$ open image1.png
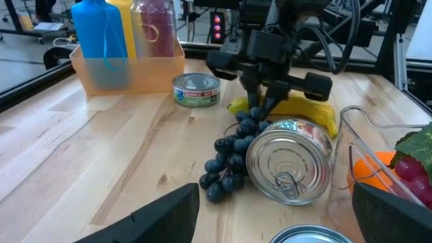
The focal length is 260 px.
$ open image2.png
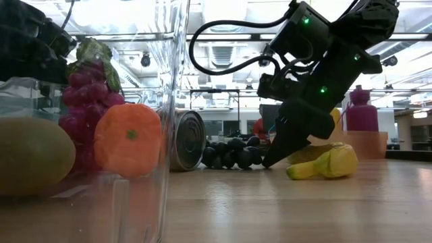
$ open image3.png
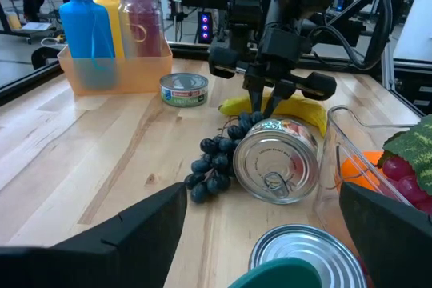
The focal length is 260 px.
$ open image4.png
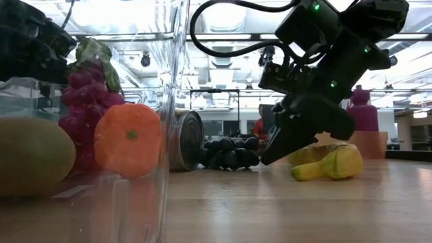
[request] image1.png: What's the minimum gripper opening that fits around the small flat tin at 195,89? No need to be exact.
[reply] 80 mm
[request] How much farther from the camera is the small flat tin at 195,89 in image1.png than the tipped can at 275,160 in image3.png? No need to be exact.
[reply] 196 mm
